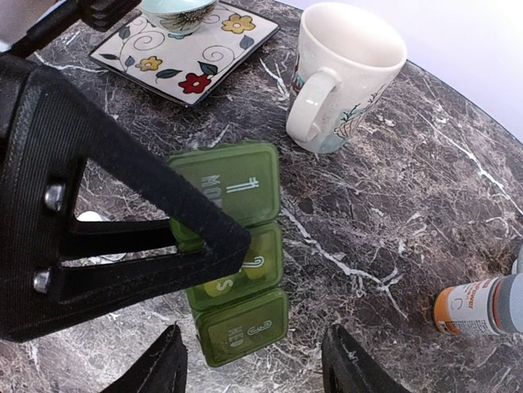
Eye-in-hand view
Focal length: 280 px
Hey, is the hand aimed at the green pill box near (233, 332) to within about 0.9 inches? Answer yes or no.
yes

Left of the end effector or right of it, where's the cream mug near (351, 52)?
right

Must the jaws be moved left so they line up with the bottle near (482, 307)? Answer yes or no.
no

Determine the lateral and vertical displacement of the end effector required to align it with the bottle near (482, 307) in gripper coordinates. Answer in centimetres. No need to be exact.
right 20 centimetres, down 7 centimetres

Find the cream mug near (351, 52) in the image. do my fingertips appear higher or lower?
lower

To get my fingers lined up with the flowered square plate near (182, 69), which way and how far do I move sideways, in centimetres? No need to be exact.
left 9 centimetres

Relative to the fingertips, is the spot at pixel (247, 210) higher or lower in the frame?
higher

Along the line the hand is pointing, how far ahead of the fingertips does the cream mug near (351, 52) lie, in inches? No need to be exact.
8 inches

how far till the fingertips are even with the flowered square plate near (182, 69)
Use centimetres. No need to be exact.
30 centimetres

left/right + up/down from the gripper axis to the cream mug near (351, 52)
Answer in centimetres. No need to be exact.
right 9 centimetres, up 11 centimetres

